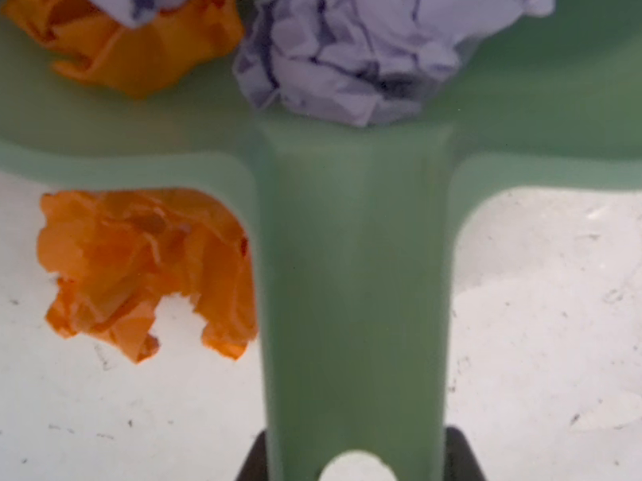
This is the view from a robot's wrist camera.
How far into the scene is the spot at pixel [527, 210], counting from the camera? About 4.1 inches.
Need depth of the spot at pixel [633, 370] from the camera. About 4.9 inches.
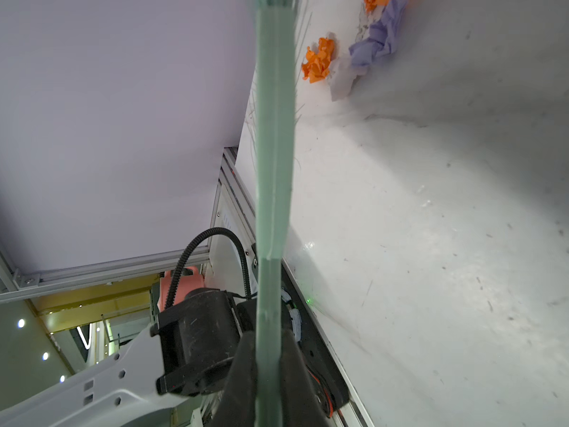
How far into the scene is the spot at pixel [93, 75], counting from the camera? About 12.0 inches.
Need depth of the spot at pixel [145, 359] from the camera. About 8.3 inches.
